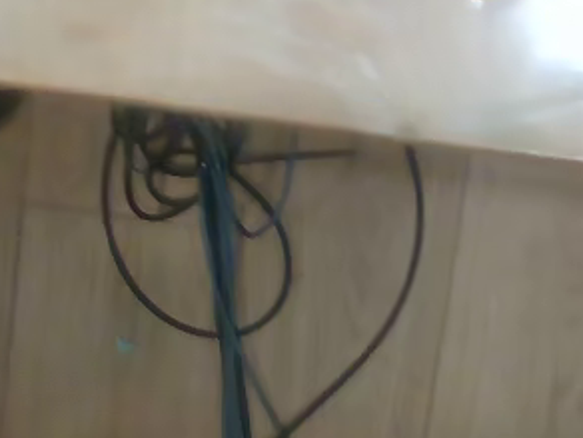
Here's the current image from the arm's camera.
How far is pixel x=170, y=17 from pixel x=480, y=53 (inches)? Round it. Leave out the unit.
3
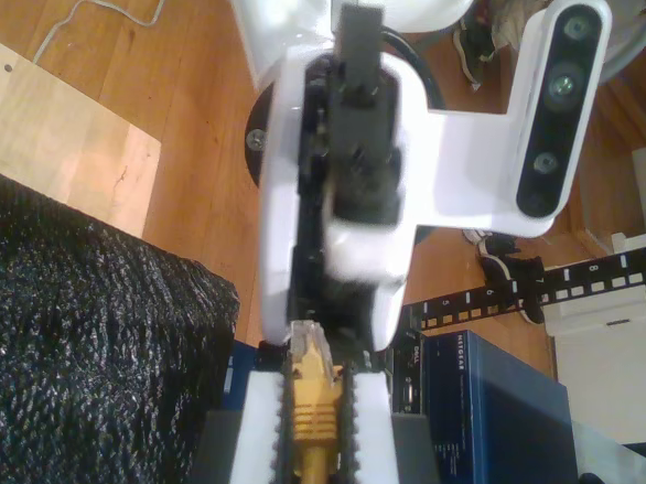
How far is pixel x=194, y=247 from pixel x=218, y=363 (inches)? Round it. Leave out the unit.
52
